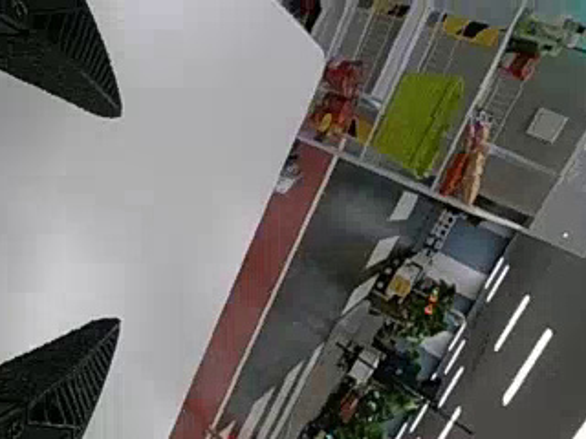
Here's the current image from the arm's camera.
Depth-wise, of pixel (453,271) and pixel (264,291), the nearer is pixel (264,291).
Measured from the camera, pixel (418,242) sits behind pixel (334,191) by 6.48 m.
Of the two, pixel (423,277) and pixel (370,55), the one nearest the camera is pixel (370,55).
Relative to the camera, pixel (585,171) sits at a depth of 1.41 m.
